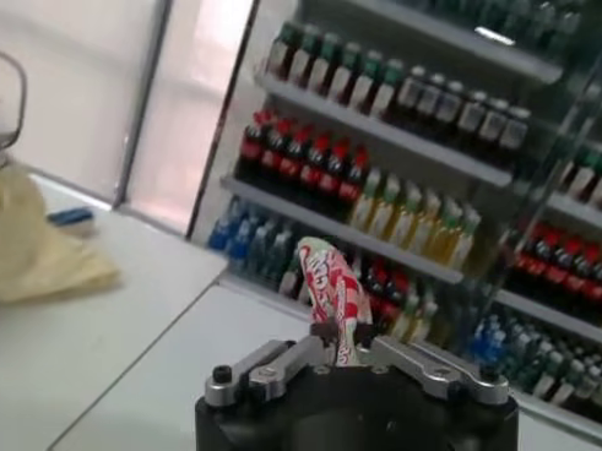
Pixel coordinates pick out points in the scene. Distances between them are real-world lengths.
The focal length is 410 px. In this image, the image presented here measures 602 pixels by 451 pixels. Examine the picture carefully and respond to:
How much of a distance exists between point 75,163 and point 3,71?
0.55 meters

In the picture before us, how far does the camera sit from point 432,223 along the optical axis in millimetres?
1344

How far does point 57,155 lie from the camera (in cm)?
217.4

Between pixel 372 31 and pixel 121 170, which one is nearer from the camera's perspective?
pixel 372 31

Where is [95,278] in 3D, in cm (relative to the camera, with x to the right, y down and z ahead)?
(-24.9, 6.5, 49.6)

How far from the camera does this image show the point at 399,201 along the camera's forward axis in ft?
4.48

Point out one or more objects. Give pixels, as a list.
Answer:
- printed cloth (332,294)

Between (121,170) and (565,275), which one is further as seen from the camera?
(121,170)

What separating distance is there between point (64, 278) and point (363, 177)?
104.1 centimetres

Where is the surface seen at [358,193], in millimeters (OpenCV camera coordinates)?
(195, -108, 1356)

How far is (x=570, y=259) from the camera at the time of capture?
1304 millimetres

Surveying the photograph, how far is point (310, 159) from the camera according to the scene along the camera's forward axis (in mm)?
1347

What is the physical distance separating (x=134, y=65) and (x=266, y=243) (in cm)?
123.5

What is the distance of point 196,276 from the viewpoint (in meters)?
0.61

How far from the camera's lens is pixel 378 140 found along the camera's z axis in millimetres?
1577

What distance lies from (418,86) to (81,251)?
3.602 feet

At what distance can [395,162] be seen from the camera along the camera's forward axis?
1593mm

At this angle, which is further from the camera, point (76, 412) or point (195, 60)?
point (195, 60)
